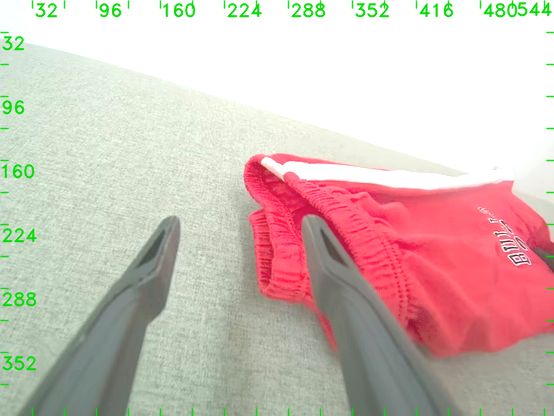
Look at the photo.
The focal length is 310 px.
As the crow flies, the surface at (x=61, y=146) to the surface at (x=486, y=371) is 12.1 inches.
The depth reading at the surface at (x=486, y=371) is 7.4 inches.
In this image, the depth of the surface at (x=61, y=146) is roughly 7.4 inches.
